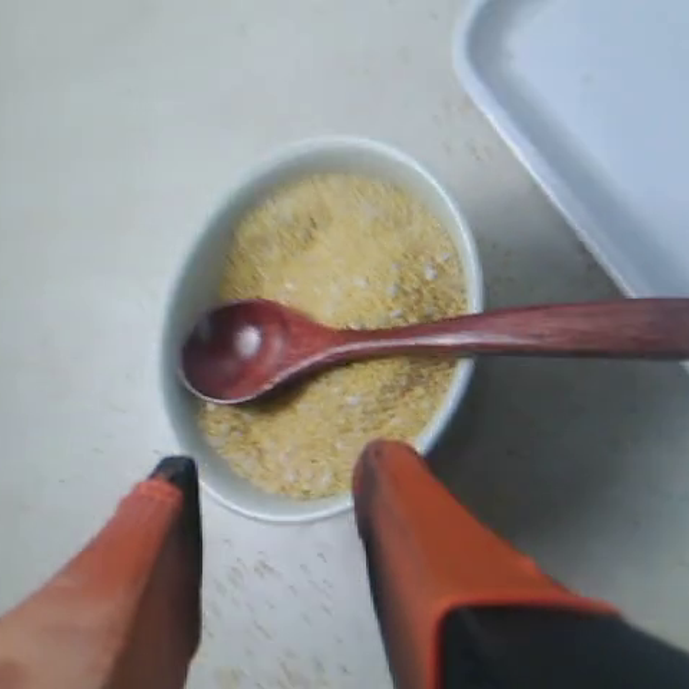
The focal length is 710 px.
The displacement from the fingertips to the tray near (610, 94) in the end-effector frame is 115mm to the right, 59mm up and 153mm forward.
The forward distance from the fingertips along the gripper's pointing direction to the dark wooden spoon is 129mm.
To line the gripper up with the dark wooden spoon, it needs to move 8mm to the left.
